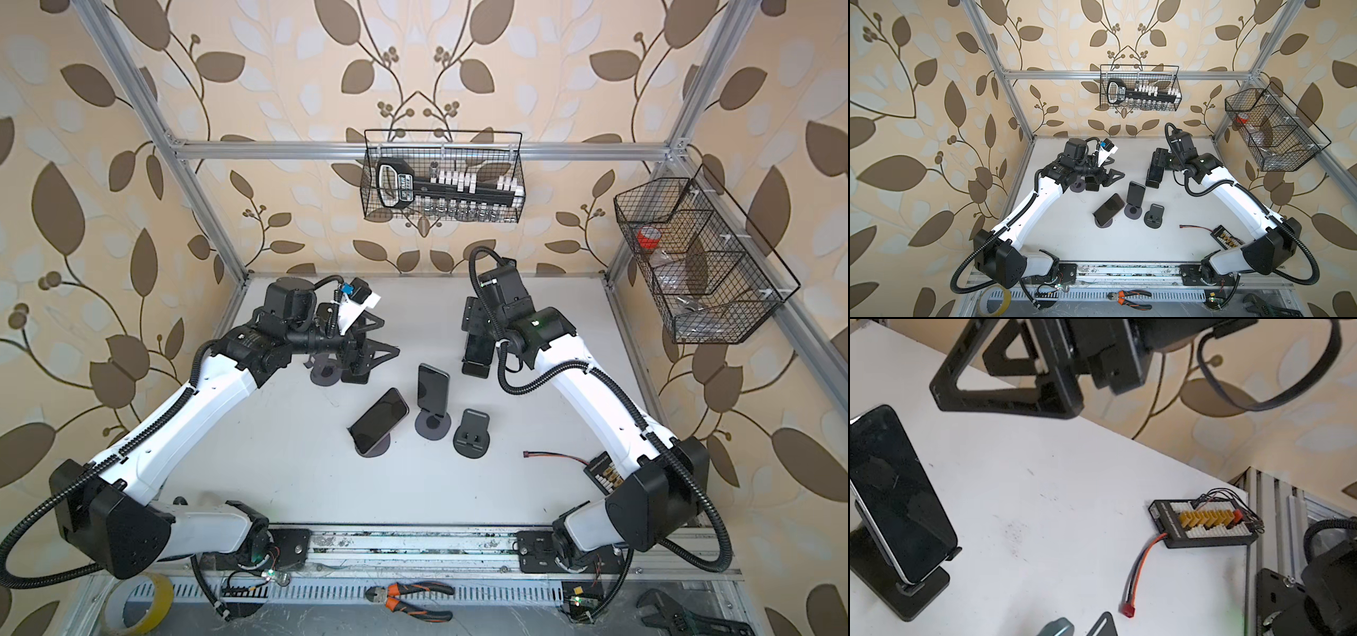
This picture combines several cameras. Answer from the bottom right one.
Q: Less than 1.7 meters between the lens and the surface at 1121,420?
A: yes
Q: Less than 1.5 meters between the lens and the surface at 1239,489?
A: yes
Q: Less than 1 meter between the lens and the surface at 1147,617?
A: yes
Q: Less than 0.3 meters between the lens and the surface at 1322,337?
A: no
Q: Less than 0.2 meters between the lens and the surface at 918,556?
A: no
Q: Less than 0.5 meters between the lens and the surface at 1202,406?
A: no
